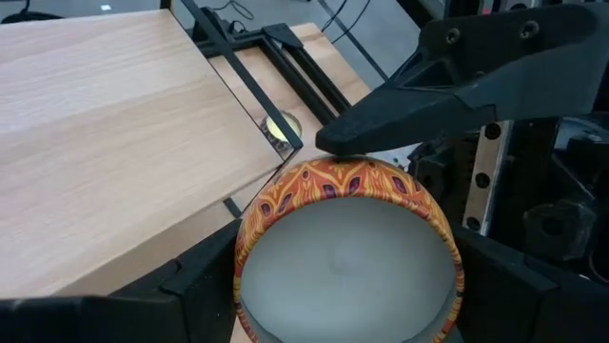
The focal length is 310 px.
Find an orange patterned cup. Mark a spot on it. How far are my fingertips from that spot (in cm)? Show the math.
Where the fingertips would meet: at (335, 228), depth ~ 11.0 cm
Orange patterned cup: at (349, 270), depth ~ 8.6 cm
Forward = object depth - fingertip depth = 8.6 - 11.0 = -2.4 cm
Right of the fingertips ~ 0.2 cm
Down from the fingertips ~ 0.7 cm
Total distance = sqrt(forward**2 + right**2 + down**2) = sqrt((-2.4)**2 + 0.2**2 + 0.7**2) = 2.5 cm
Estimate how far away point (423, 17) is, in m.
0.68
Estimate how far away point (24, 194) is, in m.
0.18
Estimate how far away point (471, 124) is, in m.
0.09
